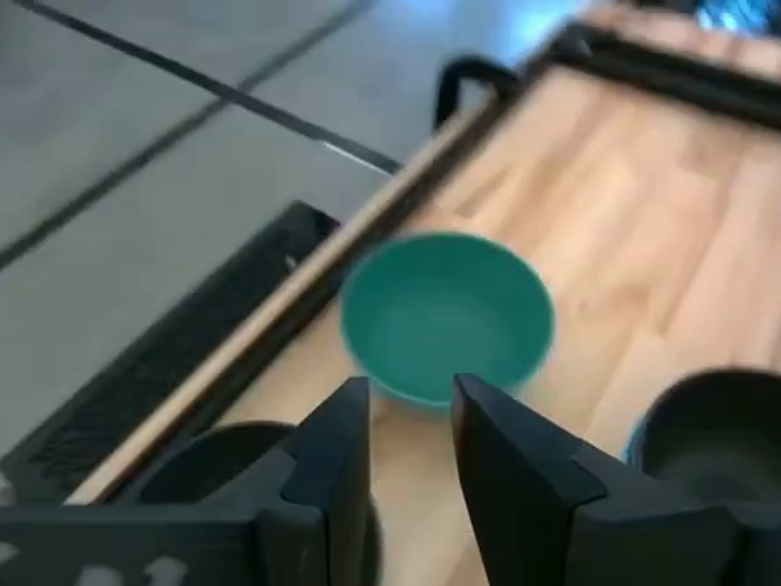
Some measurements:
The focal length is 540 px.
<question>Estimate the left/right move needed to align the gripper with the black bowl at pixel [746, 435]. Roughly is fine.</question>
<answer>right 23 cm</answer>
<question>fingers to the teal bowl at pixel [447, 308] how far
Roughly is fine.</question>
<answer>33 cm</answer>
<question>how far ahead of the gripper tips is the black bowl at pixel [746, 435] along its axis
Roughly is fine.</question>
<answer>19 cm</answer>
<question>I'm the arm. In my wrist camera, how far is the black bowl at pixel [746, 435] above or below where I'm pointing? Roughly is fine.</question>
<answer>down 13 cm</answer>
